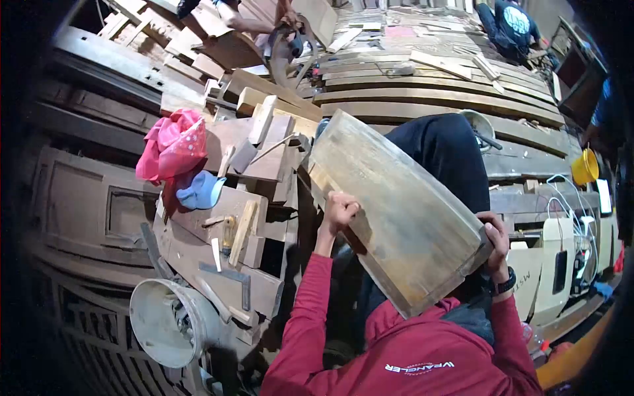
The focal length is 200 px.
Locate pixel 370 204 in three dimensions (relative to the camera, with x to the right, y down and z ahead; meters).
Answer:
(0.114, 0.024, 0.484)

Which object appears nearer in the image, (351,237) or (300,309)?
(300,309)

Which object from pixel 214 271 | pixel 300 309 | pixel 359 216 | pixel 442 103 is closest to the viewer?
pixel 300 309

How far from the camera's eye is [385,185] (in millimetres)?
457

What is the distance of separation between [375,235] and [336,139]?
300 millimetres

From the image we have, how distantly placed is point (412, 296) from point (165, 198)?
110.3cm

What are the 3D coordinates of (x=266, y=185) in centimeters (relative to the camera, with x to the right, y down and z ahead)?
(-20.7, -3.1, 70.8)

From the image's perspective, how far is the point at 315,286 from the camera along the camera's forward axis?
1.504 feet

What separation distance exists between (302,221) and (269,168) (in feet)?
0.924

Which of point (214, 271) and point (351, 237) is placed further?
point (214, 271)

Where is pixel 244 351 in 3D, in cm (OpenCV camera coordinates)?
(-32.4, 63.7, 58.7)

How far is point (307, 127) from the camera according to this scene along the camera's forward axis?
1026 mm

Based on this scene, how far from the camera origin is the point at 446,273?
332 millimetres

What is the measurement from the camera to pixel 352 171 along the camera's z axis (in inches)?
21.02

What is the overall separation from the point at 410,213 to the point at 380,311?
252 mm

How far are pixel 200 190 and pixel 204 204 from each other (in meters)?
0.060

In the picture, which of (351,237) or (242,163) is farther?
(242,163)

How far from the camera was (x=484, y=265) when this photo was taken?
0.335 metres

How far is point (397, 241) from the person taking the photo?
1.372 ft

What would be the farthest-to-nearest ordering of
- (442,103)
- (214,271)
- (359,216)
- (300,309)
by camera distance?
(442,103) > (214,271) > (359,216) > (300,309)

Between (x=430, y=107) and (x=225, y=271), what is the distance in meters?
1.413

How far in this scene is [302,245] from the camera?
78.8cm

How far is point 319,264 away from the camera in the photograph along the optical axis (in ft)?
1.560
